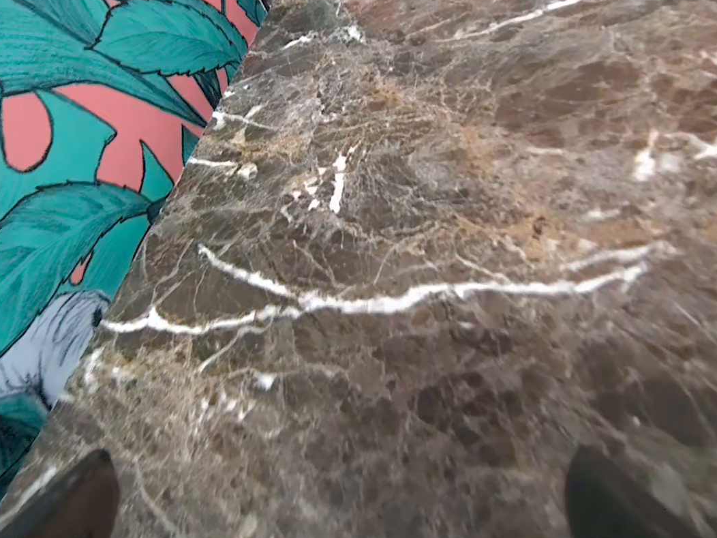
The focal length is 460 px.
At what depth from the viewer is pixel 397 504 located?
0.180 metres

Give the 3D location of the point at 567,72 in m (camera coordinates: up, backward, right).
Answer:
(0.100, -0.242, 0.112)

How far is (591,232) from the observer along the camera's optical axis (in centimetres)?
19.9

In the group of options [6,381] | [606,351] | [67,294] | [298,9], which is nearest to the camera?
[606,351]

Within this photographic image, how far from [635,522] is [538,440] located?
0.092 meters

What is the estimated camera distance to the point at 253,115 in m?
0.325

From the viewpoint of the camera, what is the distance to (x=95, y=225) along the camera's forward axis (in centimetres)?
33.3

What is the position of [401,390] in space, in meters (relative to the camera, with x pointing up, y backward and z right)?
(-0.045, -0.197, 0.017)

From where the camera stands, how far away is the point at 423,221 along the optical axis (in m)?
0.231

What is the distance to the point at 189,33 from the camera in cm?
39.0

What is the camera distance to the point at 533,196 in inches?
8.50

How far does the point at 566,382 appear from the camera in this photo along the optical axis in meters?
0.178

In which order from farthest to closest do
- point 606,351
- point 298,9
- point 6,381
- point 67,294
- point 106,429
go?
point 298,9 → point 67,294 → point 6,381 → point 106,429 → point 606,351

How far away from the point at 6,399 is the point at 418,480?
27.1 centimetres

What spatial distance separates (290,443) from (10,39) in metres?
0.282

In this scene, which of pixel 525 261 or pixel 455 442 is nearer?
pixel 455 442

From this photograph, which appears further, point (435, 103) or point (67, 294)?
point (67, 294)

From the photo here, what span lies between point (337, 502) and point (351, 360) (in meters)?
0.052

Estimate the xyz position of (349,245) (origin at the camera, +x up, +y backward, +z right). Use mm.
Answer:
(13, -240, -5)

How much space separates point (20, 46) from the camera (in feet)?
0.882

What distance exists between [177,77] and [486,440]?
0.364 meters

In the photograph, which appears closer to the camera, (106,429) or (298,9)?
(106,429)

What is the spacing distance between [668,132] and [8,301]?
1.237ft
